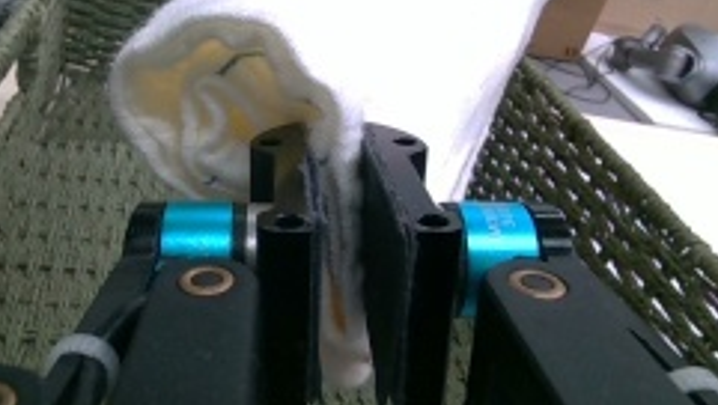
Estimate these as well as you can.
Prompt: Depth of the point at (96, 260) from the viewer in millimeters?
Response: 306mm

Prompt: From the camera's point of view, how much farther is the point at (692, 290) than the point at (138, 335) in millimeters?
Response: 182mm

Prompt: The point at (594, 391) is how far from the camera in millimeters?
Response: 59mm

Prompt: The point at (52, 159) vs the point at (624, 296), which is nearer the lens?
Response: The point at (624, 296)

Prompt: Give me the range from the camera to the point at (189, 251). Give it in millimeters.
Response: 80mm

